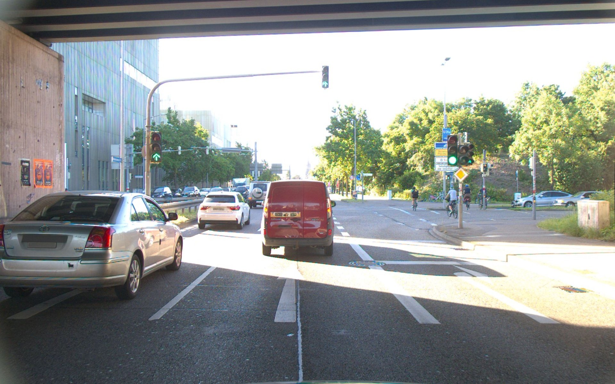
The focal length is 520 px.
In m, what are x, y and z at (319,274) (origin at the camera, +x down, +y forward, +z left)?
(1.53, 9.77, -0.14)

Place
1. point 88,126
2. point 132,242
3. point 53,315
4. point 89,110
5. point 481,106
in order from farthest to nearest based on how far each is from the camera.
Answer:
1. point 481,106
2. point 89,110
3. point 88,126
4. point 132,242
5. point 53,315

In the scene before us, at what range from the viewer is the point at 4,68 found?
11.0 metres

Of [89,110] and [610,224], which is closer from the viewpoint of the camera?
[610,224]

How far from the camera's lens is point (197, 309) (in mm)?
6755

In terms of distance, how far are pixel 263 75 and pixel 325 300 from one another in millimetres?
14187

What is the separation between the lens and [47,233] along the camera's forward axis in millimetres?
6124

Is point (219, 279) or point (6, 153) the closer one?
point (219, 279)

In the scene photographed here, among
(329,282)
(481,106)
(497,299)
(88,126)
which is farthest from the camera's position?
(481,106)

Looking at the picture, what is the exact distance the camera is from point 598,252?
11.5 meters

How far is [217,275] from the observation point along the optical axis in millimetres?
9450

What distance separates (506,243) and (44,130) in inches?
486

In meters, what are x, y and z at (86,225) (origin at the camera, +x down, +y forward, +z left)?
(0.43, 6.45, 2.82)

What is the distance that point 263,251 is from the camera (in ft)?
39.8

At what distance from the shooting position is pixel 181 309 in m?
6.69

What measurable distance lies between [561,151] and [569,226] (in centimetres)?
3259

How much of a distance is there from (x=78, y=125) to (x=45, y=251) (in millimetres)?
60613

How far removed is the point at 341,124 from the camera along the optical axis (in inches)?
2640

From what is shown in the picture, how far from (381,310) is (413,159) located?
71557 millimetres

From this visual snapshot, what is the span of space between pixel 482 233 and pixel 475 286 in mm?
8939

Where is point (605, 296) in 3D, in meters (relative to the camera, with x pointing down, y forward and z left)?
(1.55, 7.85, -4.45)

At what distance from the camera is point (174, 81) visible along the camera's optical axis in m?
20.1

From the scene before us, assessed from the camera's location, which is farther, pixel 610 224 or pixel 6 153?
pixel 610 224
